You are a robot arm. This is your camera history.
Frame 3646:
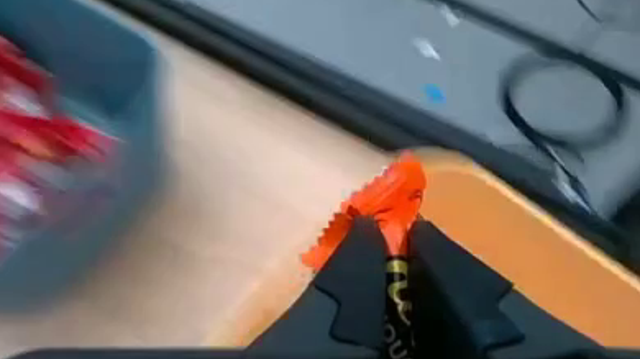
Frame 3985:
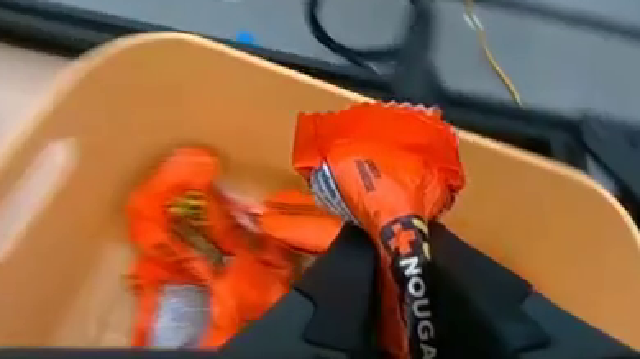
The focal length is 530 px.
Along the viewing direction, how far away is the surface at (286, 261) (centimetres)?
21.6
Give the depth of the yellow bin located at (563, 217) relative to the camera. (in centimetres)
19.2
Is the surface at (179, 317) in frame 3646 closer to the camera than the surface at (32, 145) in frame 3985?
no
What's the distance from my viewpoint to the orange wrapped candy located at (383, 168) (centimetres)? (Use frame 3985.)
9.5
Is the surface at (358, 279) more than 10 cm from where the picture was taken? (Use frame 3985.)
no
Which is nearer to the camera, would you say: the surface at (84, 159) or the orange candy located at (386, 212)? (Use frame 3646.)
orange candy located at (386, 212)
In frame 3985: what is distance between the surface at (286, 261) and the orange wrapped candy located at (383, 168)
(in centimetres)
12.8
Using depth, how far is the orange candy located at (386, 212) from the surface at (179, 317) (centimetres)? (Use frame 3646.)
19.1
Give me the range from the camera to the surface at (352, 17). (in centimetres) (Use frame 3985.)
146.1
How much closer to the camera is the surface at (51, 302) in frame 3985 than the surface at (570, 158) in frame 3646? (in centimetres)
114.5
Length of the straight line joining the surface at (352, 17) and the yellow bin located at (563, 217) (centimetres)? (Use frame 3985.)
135.3
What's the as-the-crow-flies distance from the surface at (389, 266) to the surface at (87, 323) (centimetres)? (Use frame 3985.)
17.1
